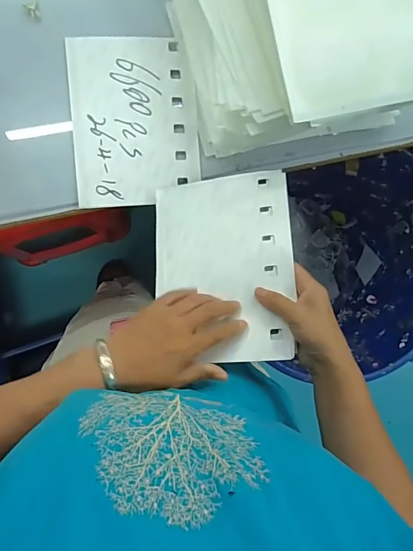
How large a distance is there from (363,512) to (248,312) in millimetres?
232

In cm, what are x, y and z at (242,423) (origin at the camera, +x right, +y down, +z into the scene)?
(3.0, 12.5, 32.5)

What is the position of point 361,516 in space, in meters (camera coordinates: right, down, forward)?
(0.105, 0.163, 0.261)

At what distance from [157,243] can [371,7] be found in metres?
0.347

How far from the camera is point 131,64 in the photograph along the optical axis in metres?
0.528

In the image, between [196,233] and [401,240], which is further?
[401,240]

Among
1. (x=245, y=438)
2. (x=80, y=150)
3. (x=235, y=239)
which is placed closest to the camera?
(x=245, y=438)

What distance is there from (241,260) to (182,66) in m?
0.289

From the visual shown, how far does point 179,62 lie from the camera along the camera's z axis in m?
0.535

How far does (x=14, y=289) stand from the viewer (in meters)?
1.164

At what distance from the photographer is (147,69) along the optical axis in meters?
0.531

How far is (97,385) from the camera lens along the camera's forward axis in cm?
37.2

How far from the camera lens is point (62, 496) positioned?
230 millimetres

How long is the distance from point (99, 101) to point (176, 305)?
31.0 centimetres

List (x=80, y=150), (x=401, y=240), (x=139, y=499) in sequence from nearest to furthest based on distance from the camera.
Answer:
(x=139, y=499) < (x=80, y=150) < (x=401, y=240)

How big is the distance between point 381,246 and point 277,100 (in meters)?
0.725

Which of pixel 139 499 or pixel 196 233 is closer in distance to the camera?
pixel 139 499

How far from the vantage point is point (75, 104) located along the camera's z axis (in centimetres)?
52.0

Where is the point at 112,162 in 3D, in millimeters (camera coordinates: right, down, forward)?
(-129, -155, 530)

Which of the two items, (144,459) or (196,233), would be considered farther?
(196,233)

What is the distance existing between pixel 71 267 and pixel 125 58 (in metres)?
0.813

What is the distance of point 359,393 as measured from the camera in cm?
39.8

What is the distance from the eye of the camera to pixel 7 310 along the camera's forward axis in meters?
1.167
